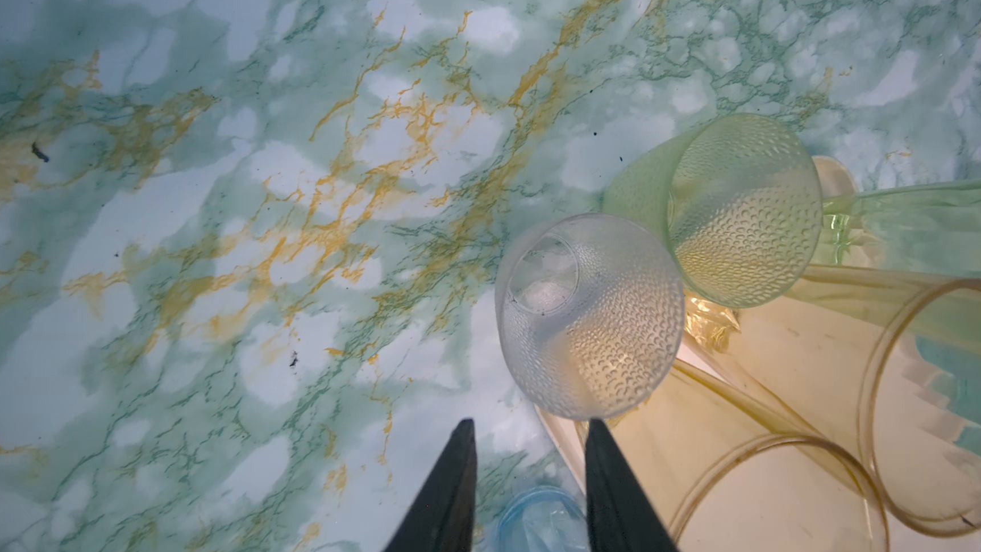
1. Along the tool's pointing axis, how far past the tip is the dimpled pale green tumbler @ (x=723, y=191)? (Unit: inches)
Around 4 in to go.
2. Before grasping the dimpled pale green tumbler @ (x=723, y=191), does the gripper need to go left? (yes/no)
no
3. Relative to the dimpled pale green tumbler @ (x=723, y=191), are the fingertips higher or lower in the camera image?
In the camera image, the fingertips appear lower than the dimpled pale green tumbler @ (x=723, y=191).
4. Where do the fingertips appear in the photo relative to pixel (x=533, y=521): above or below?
In the photo, the fingertips are above pixel (x=533, y=521).
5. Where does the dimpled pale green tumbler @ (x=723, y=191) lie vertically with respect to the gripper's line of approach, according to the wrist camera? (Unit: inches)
Move 1 in up.
